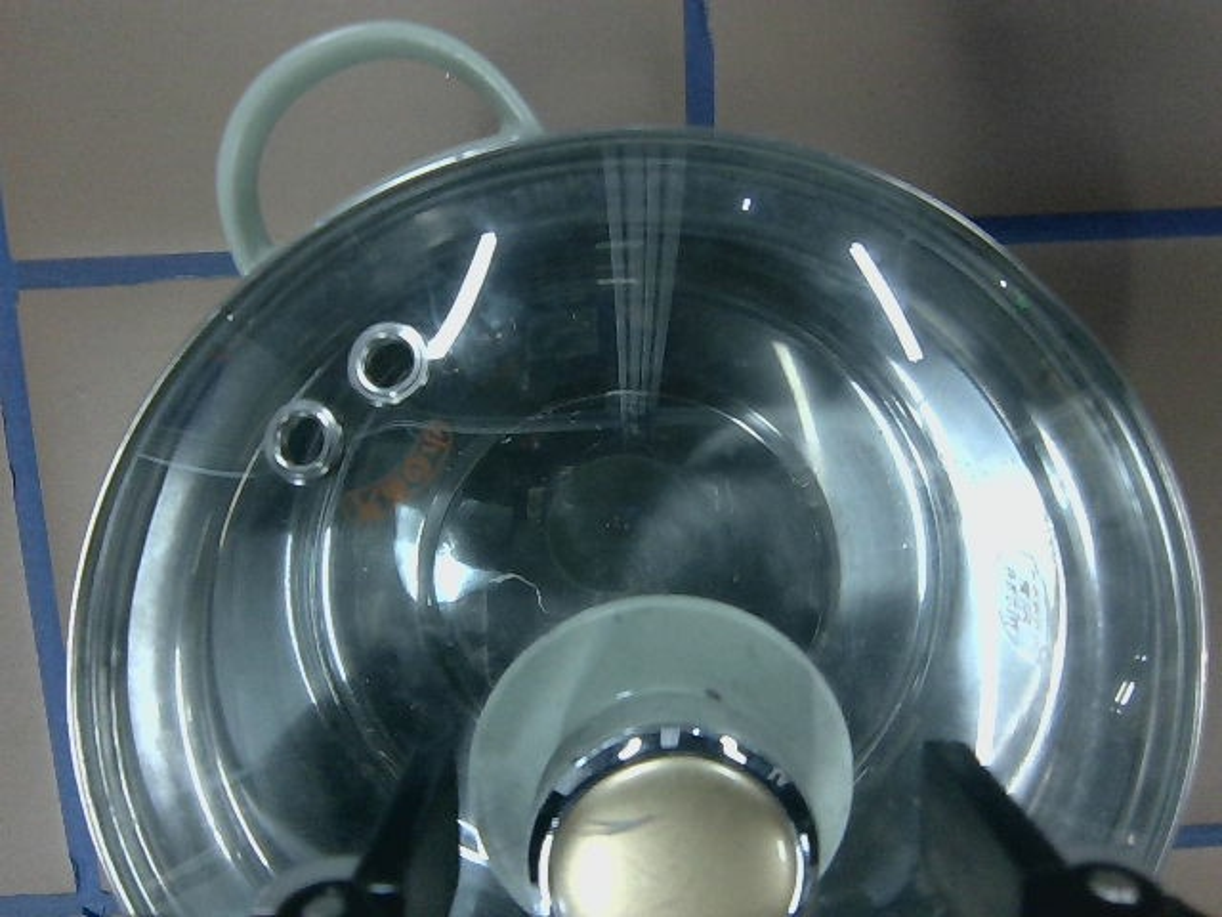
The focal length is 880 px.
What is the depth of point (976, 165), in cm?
30.1
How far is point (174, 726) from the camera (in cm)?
19.1
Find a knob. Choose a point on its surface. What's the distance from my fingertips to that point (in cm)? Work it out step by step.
Where the fingertips would meet: at (684, 778), depth ≈ 16.0 cm
Knob: at (671, 841), depth ≈ 13.1 cm
Forward = object depth - fingertip depth = 13.1 - 16.0 = -2.9 cm
Right of the fingertips ≈ -0.4 cm
Down from the fingertips ≈ -0.2 cm
Straight-line distance = sqrt(forward^2 + right^2 + down^2) = sqrt((-2.9)^2 + (-0.4)^2 + (-0.2)^2) = 2.9 cm
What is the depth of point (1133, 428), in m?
0.18
